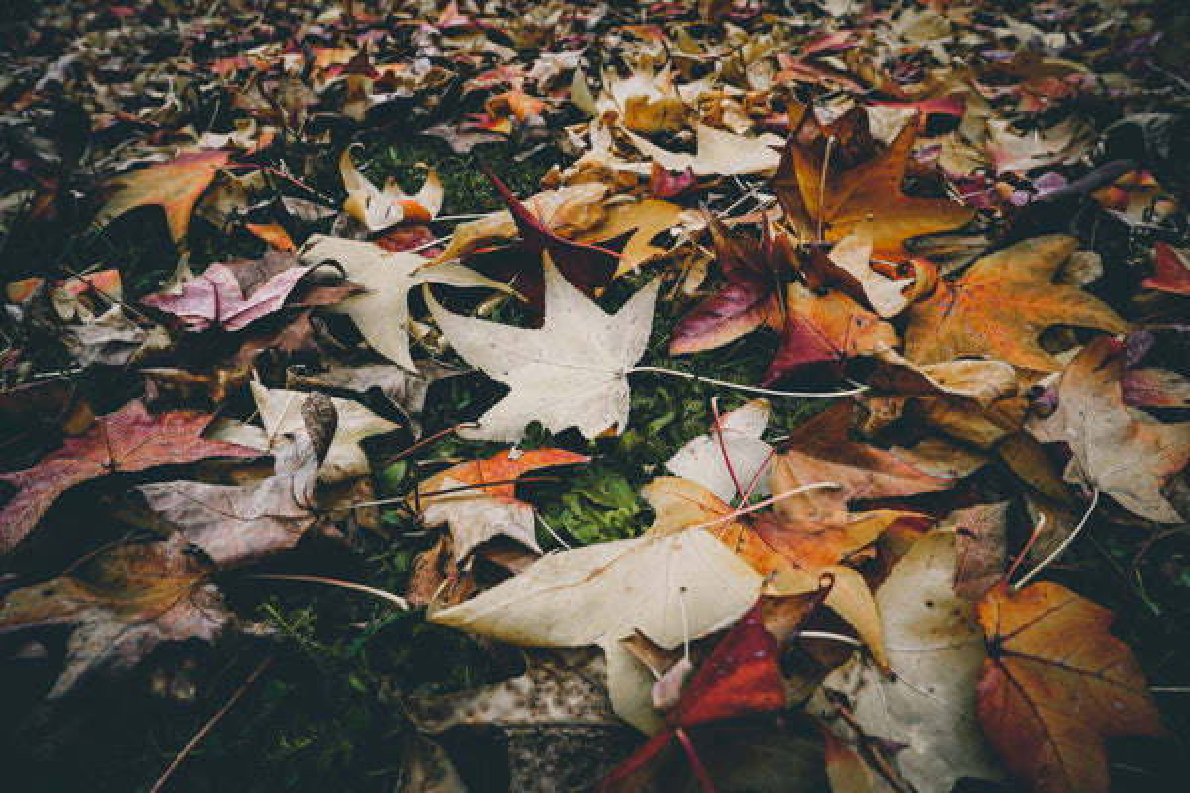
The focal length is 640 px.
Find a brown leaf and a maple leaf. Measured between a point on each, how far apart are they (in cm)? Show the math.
Brown leaf: at (1004, 308), depth ≈ 26.4 cm
Maple leaf: at (615, 605), depth ≈ 18.9 cm
Offset in the image plane ≈ 18.9 cm
Depth offset = 26.4 - 18.9 = 7.5 cm
Straight-line distance = √(offset in the image plane² + depth offset²) = √(18.9² + 7.5²) = 20.3 cm
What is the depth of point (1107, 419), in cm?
22.6
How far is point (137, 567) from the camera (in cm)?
21.4
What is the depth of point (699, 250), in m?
0.312
